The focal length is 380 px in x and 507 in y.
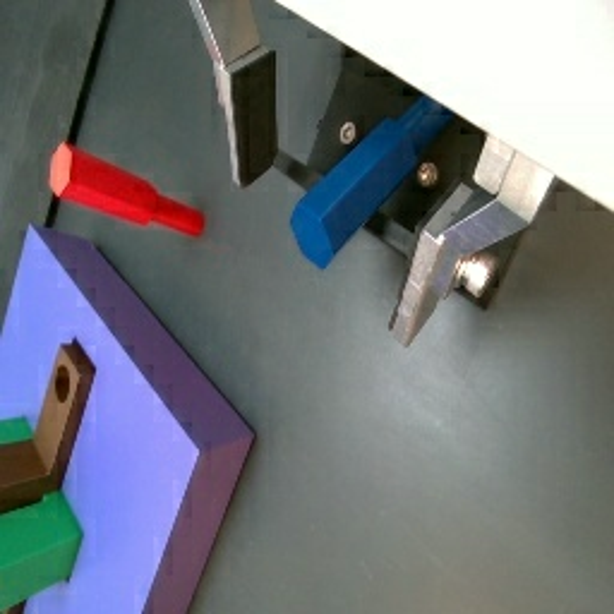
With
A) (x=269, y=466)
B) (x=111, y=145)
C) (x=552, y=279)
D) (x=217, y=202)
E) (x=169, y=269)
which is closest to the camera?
(x=552, y=279)

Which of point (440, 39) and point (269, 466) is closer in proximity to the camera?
point (440, 39)

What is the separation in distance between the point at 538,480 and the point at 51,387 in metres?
0.296

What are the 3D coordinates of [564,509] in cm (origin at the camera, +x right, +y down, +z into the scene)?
(11.6, 6.6, 16.3)

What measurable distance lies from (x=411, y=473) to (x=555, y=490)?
0.209 feet

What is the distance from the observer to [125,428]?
0.764 ft

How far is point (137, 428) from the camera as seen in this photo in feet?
0.745

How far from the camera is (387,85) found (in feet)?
0.682

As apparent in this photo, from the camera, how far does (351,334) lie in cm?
21.9

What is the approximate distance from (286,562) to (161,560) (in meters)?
0.074

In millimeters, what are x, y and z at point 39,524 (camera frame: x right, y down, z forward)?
(-168, 104, 241)

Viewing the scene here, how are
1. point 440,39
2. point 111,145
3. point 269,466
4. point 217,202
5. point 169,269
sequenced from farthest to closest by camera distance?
point 111,145 > point 169,269 > point 217,202 > point 269,466 > point 440,39

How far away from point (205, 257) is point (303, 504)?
0.149m

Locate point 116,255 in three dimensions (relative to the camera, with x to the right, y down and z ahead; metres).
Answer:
(-0.165, -0.037, 0.336)

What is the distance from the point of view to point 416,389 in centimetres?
19.9

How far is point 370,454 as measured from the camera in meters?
0.209

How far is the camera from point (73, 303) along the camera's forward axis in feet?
0.886

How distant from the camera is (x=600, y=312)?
161 millimetres

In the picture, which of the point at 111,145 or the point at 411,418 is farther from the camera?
the point at 111,145

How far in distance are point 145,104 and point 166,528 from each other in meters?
0.264

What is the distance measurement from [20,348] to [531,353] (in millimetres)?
362

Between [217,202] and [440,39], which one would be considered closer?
[440,39]

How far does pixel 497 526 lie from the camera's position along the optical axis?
0.577 feet
